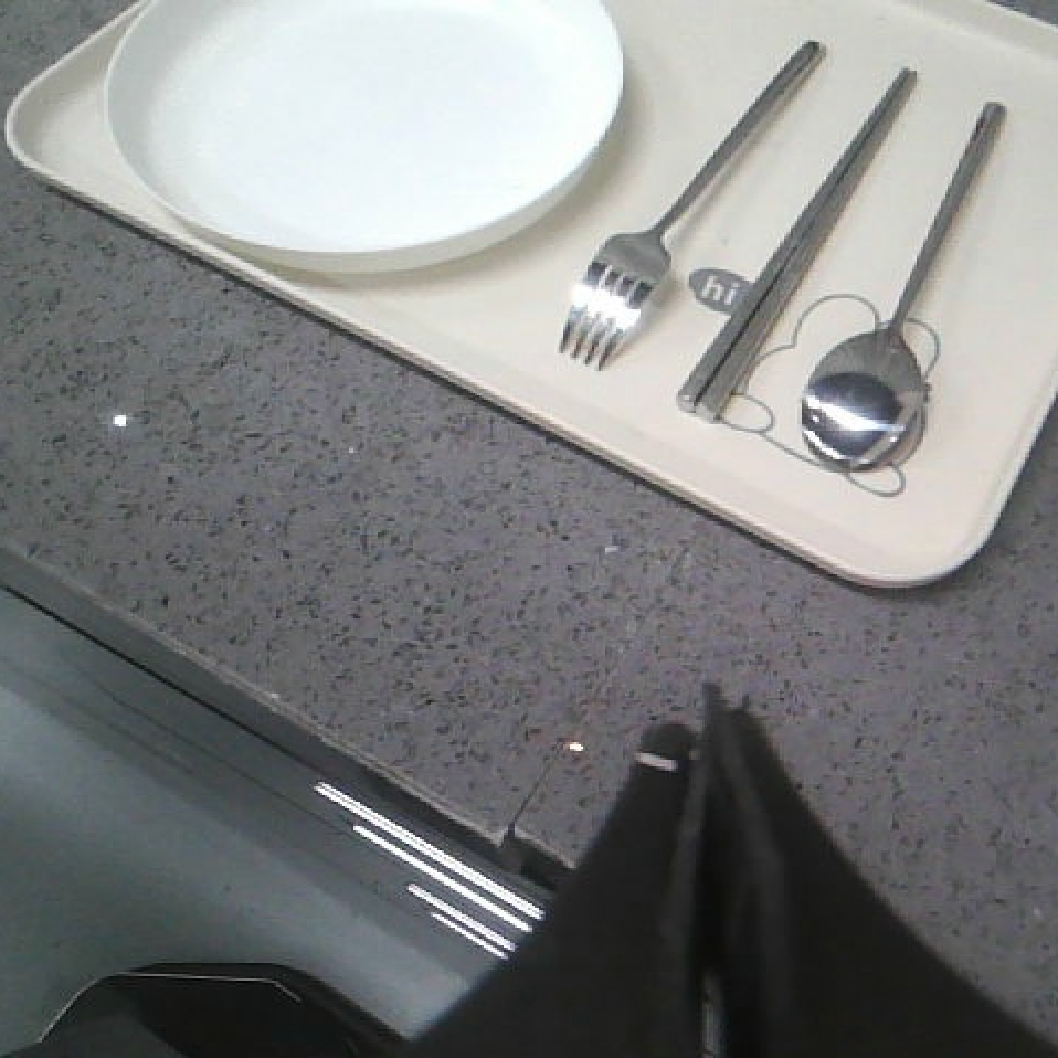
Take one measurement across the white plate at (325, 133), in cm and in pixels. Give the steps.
Real span ≈ 17.1 cm
Edge pixels: (113, 135), (604, 135)
Span in the image = 604 - 113 = 491 px
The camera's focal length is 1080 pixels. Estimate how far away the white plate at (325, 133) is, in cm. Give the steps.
Depth = focal length · real span / span in the image = 1080 · 17.1 / 491 = 37.6 cm
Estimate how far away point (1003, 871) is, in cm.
28.5
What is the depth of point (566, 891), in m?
0.081
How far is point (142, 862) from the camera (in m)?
1.009
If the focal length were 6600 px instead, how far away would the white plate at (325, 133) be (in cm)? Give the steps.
Depth = focal length · real span / span in the image = 6600 · 17.1 / 491 = 229.9 cm
